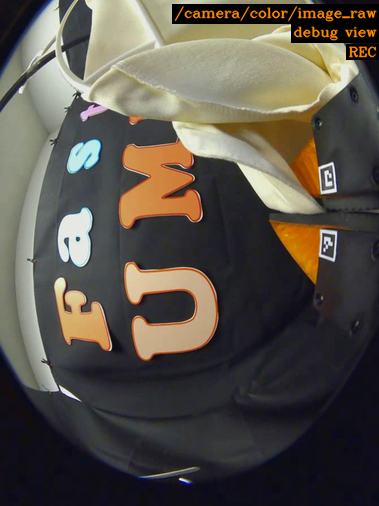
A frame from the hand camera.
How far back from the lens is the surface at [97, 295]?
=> Maybe 531 mm.
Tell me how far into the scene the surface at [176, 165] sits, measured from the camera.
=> The camera is 556 mm from the surface at [176, 165].
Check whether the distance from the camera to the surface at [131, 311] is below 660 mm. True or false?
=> True.
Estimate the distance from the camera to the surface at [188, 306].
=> Roughly 522 mm.
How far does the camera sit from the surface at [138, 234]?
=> About 539 mm from the camera.
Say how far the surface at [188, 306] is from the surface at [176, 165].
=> 452 mm
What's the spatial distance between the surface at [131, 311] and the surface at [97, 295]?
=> About 147 mm.
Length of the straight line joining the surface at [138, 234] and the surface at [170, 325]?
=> 298 mm or so.
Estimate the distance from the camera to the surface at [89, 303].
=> The camera is 531 mm from the surface at [89, 303].
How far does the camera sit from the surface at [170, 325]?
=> That's 516 mm.
